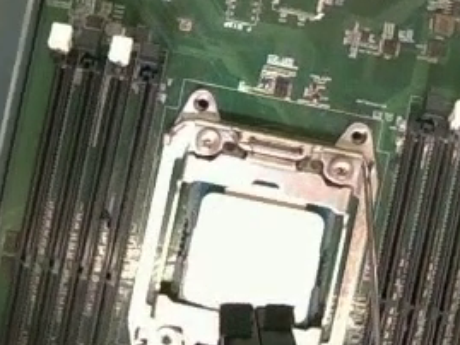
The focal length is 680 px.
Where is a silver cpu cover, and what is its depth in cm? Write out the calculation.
Location: (259, 219)
Edge pixels: (146, 228), (363, 271)
Apparent span = sqrt((363 - 146)^2 + (271 - 228)^2) = 221 px
Actual span: about 7.7 cm
Distance from the camera = focal length * actual span / apparent span = 680 * 7.7 / 221 = 23.7 cm
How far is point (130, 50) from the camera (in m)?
0.226
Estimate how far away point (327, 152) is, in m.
0.232
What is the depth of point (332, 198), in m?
0.230
